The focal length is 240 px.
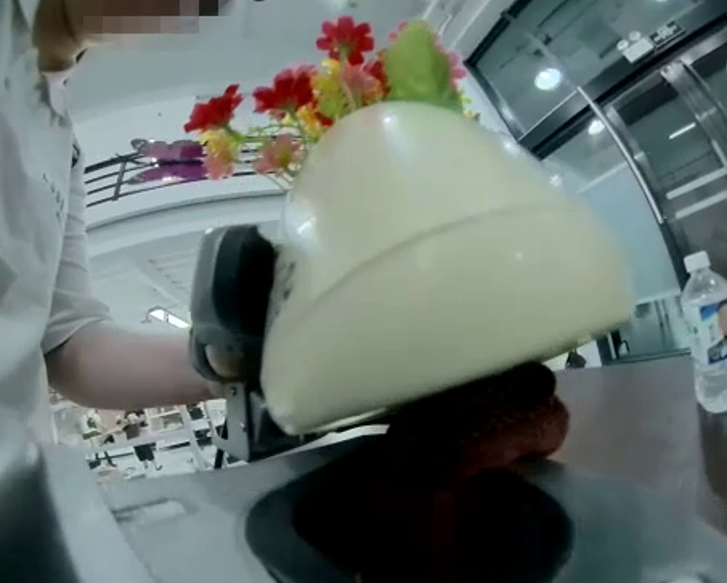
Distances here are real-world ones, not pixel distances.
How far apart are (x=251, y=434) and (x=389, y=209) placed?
0.463 feet

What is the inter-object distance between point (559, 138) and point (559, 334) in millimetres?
3104

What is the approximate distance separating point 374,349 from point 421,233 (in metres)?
0.042

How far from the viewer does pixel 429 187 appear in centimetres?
8.2

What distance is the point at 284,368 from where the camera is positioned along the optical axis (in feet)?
0.286

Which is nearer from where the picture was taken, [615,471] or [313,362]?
[313,362]

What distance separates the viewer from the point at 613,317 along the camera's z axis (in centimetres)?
6.2

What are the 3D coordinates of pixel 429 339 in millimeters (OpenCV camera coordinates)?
(21, 15, 74)

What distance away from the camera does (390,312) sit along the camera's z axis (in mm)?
78

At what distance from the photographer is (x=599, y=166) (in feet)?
5.008

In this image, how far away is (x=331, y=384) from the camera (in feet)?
0.265

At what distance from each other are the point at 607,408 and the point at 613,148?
2643 mm

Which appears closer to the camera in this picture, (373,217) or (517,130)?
(373,217)

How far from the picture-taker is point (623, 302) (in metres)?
0.062

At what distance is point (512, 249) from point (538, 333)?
0.099ft

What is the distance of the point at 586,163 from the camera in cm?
164.6

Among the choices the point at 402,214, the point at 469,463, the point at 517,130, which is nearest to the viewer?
the point at 469,463

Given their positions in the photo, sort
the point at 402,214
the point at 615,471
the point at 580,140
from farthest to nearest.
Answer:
the point at 580,140 > the point at 615,471 > the point at 402,214

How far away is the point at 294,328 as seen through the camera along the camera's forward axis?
3.46 inches

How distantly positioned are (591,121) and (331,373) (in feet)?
10.124

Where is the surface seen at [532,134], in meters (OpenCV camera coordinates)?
(1.750, -1.814, 2.054)

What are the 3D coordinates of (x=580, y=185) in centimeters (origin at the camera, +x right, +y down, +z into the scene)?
(209.1, -114.9, 176.0)
